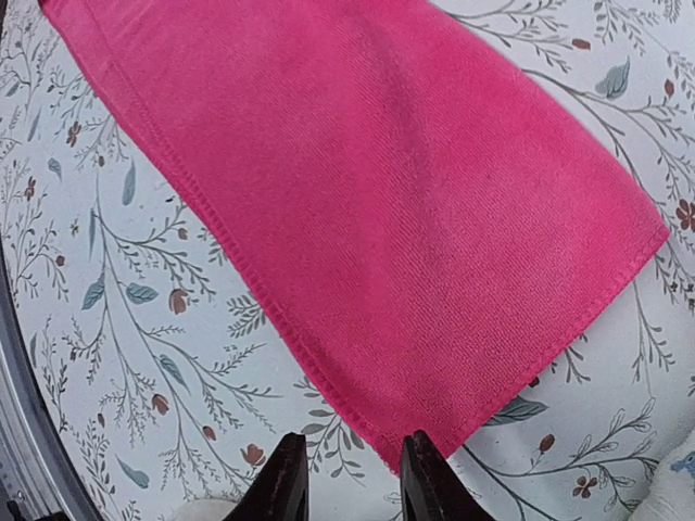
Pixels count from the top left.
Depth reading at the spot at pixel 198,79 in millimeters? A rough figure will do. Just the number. 169
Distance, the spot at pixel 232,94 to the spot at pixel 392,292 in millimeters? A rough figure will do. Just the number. 120
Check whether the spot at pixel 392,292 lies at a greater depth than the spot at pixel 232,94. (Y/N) N
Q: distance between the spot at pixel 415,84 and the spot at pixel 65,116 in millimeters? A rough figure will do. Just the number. 243
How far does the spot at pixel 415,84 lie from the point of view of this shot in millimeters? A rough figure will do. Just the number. 143
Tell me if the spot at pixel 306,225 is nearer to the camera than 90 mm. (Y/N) N
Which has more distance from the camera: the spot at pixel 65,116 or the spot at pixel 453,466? spot at pixel 65,116
